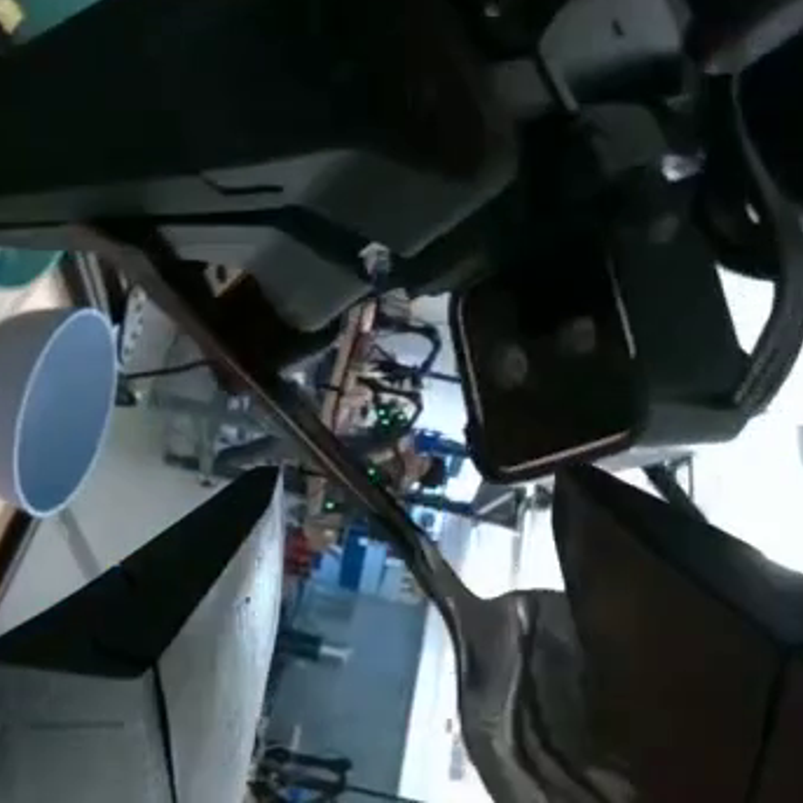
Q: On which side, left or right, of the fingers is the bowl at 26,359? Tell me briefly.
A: Relative to the end effector, the bowl at 26,359 falls on the left.
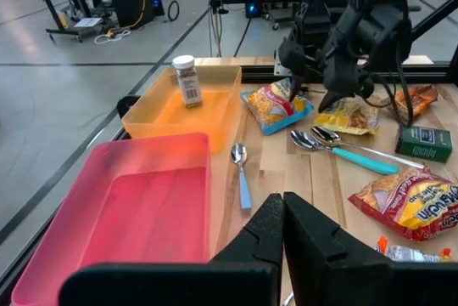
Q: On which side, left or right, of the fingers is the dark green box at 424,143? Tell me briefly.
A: Relative to the end effector, the dark green box at 424,143 falls on the right.
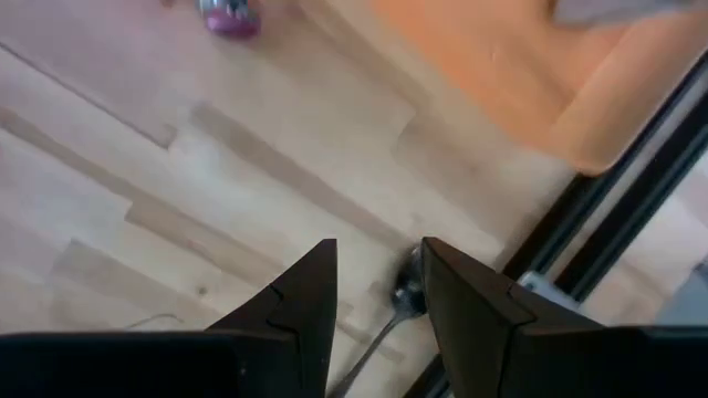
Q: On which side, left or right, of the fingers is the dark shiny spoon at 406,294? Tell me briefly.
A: Relative to the end effector, the dark shiny spoon at 406,294 falls on the right.
